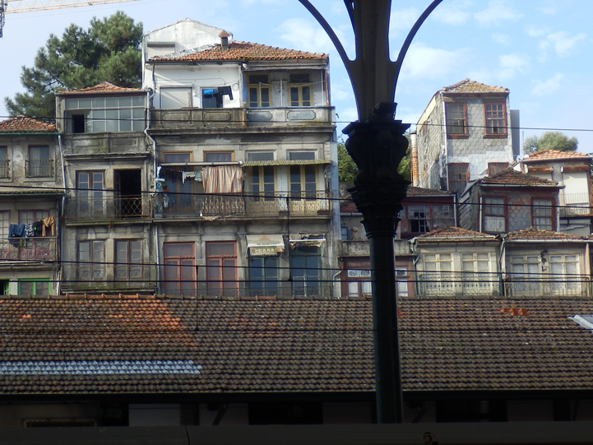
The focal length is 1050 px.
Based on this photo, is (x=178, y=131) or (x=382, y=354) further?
(x=178, y=131)

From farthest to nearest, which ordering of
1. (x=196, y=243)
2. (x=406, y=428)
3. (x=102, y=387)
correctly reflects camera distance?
1. (x=196, y=243)
2. (x=102, y=387)
3. (x=406, y=428)

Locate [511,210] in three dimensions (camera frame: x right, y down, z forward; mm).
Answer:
(10228, -584, 51014)

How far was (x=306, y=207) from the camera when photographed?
44.8 metres

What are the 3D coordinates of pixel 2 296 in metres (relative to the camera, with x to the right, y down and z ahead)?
(-7.00, 1.76, 24.63)

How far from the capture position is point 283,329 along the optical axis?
2198 cm

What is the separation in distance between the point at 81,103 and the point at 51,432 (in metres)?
38.2

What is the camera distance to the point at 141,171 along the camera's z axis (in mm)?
44731

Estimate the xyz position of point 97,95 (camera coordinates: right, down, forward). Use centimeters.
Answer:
(-867, -556, 4550)

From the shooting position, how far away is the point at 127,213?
4442 cm

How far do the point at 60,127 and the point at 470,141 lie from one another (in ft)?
73.2

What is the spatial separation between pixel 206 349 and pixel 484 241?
89.5 feet

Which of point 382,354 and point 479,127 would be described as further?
point 479,127

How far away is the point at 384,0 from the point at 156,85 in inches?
1396

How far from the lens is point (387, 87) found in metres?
12.1

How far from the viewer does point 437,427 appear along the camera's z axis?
9.68 meters

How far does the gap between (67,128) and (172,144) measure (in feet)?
15.2

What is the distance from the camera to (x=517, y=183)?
51.1 metres

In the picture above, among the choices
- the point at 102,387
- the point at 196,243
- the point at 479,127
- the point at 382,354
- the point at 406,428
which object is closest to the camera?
the point at 406,428

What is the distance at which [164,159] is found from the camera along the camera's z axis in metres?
45.1

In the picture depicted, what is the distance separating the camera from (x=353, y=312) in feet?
82.0

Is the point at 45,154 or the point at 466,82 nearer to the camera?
the point at 45,154

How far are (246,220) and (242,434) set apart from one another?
35.4m
